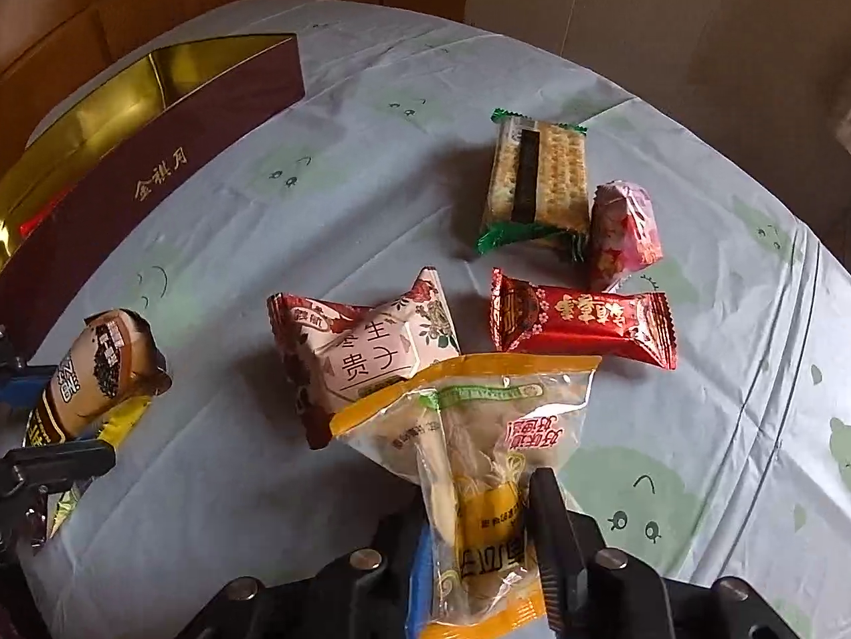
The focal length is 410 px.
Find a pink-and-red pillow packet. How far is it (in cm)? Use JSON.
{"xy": [368, 352], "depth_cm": 11.9}
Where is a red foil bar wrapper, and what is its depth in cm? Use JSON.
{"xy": [583, 322], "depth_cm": 15.0}
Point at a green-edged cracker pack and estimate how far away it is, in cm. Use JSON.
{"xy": [539, 178], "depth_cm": 18.0}
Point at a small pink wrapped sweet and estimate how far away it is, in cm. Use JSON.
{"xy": [623, 235], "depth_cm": 16.0}
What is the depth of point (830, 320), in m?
0.204
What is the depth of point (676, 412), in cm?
16.0
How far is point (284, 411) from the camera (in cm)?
13.6
